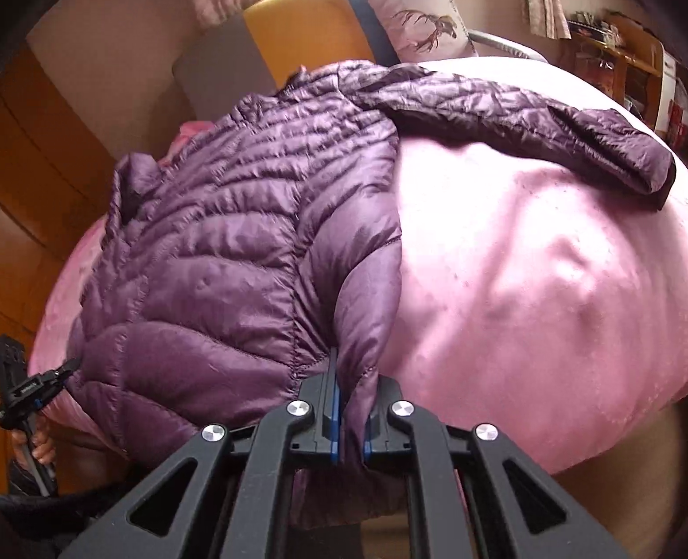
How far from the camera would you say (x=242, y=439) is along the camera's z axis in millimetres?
65

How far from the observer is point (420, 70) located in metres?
0.271

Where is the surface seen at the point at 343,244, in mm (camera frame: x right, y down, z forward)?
(0, -17, 133)

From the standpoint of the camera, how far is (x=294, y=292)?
14.8 centimetres

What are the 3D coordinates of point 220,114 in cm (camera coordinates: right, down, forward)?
(-52.1, -70.3, 91.7)

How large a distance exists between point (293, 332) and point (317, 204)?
0.086 m

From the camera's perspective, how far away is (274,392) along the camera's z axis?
0.378ft

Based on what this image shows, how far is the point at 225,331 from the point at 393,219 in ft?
0.348

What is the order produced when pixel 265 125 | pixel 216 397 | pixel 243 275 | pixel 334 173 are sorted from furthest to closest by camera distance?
pixel 265 125 → pixel 334 173 → pixel 243 275 → pixel 216 397

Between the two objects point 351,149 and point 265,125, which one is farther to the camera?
point 265,125

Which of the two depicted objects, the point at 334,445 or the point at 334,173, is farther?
the point at 334,173

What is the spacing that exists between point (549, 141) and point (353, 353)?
24.5 cm

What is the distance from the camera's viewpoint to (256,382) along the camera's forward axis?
0.382ft

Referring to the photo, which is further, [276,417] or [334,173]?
[334,173]

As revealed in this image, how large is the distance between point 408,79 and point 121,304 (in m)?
0.395

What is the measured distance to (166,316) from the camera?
0.152m

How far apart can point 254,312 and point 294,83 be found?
1.236ft

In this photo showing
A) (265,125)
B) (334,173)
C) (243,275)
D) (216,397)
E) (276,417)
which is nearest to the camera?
(276,417)

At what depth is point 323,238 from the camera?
14.8 centimetres

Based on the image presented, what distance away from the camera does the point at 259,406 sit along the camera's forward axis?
11.1 cm

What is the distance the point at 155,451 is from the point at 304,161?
240 millimetres

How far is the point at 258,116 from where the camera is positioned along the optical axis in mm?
313

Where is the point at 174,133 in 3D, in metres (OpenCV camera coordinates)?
(-0.942, -0.828, 1.149)
